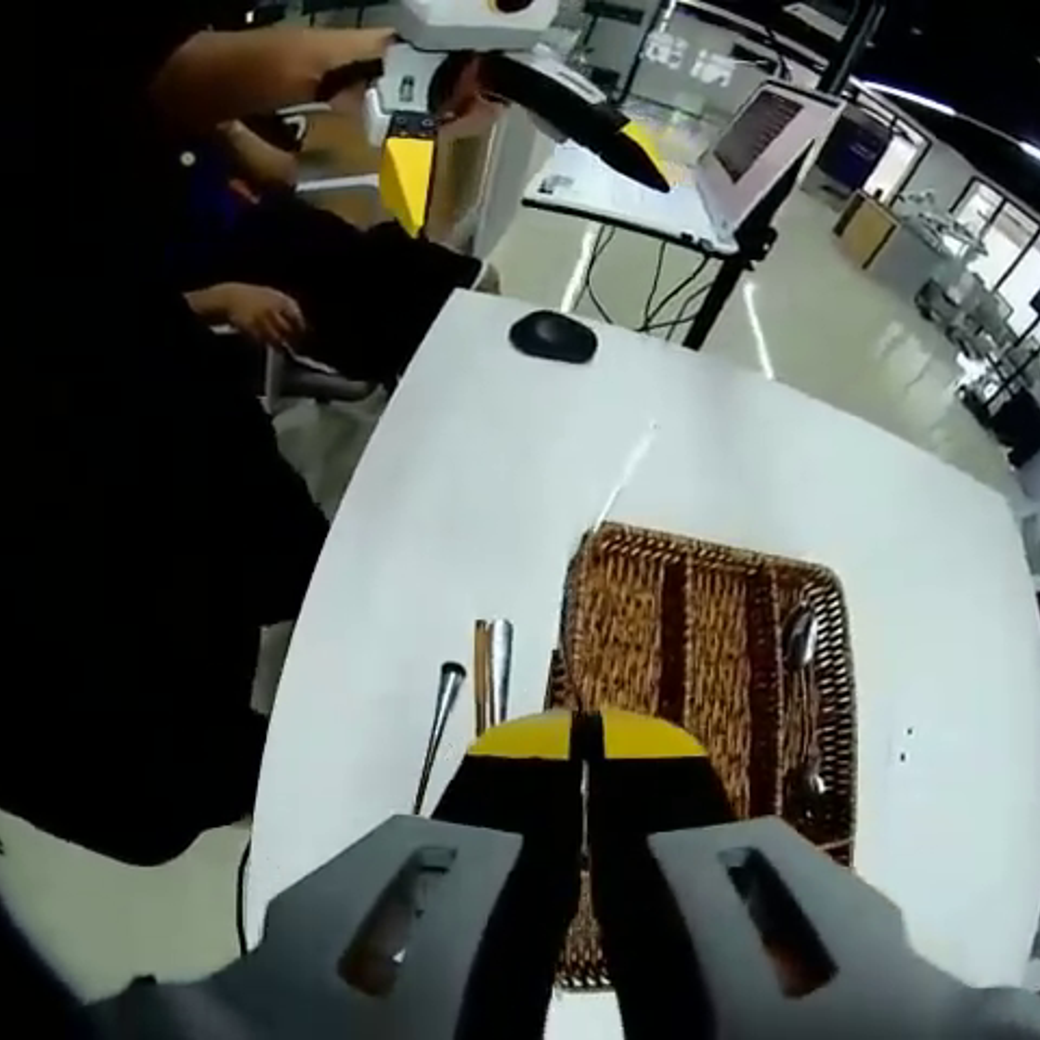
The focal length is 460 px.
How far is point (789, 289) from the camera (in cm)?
290.8
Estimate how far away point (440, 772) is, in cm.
27.3
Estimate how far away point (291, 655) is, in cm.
28.2
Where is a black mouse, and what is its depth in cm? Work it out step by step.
Position in the image: (547, 334)
Endpoints: (512, 327), (595, 344)
Apparent size = √((595 − 512)² + (344 − 327)²) = 85 px
Physical size ≈ 9.9 cm
Depth = focal length × physical size / apparent size = 460 × 9.9 / 85 = 53.6 cm
